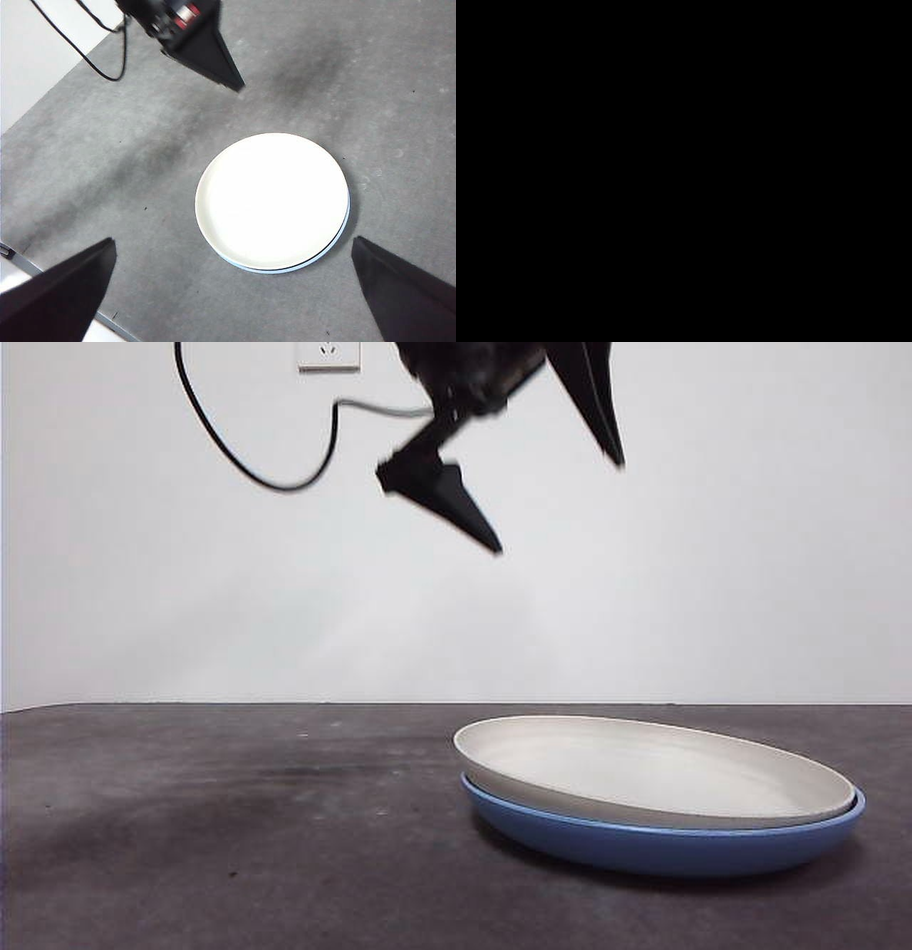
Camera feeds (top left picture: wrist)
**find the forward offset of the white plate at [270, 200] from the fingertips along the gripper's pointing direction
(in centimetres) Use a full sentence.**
The axial distance from the jaws to the white plate at [270, 200] is 30.1 centimetres.

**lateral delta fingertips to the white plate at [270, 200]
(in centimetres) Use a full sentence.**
The off-center distance of the white plate at [270, 200] from the gripper centerline is 5.2 centimetres to the right.

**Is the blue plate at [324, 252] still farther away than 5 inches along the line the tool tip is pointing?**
Yes

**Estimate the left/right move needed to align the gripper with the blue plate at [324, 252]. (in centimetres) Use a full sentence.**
The horizontal offset in the image from the tool tip to the blue plate at [324, 252] is 10.7 centimetres to the right.

